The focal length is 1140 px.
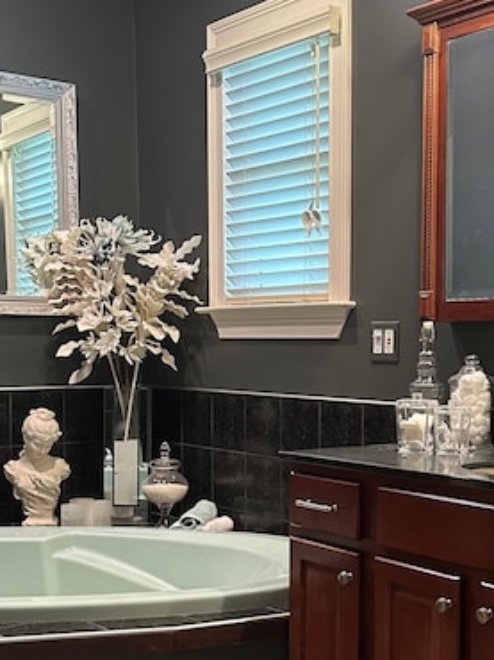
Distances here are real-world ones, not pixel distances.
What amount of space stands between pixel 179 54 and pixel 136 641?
2.30m

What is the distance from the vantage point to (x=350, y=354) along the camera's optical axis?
11.2 feet

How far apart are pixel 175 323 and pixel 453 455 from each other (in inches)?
68.6

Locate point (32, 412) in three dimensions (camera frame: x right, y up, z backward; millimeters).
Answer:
(-736, -290, -3988)

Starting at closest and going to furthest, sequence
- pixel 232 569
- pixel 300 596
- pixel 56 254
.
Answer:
pixel 300 596 < pixel 232 569 < pixel 56 254

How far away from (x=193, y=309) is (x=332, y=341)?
0.80m

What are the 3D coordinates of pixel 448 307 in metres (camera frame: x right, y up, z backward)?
(0.52, 0.06, -2.94)

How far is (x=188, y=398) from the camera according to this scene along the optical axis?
4.13 m

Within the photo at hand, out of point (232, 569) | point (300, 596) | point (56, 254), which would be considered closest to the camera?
point (300, 596)

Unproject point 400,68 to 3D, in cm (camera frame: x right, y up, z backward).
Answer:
(43, 73, -325)

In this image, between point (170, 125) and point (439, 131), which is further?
point (170, 125)

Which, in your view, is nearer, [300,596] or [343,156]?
[300,596]

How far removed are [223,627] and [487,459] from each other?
74cm

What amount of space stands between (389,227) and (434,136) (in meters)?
0.37

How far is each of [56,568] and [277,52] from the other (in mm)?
1798

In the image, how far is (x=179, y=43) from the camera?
4.18m

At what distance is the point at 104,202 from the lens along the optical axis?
14.2 ft

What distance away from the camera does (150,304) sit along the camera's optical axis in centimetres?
396

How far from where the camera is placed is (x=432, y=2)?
2988mm

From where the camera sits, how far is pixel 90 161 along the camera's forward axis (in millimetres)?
4296

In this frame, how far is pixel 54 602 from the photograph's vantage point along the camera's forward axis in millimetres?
2694

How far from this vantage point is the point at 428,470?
234 cm

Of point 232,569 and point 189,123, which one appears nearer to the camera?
point 232,569
